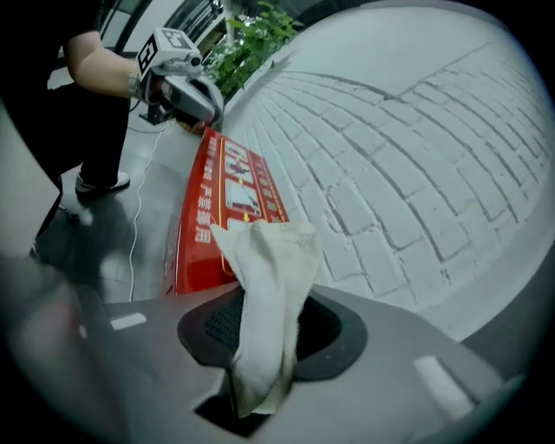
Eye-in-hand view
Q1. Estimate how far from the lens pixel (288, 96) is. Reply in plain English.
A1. Approximately 53.8 centimetres.

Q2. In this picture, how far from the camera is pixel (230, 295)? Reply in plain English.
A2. I'd estimate 7.8 centimetres.

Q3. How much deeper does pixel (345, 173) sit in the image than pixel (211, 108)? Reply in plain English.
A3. My estimate is 12.6 centimetres.

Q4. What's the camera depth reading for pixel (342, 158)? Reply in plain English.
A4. The depth is 27.9 centimetres.

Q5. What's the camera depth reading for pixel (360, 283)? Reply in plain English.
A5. 19.5 centimetres.

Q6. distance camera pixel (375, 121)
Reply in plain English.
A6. Roughly 23.1 centimetres from the viewpoint.

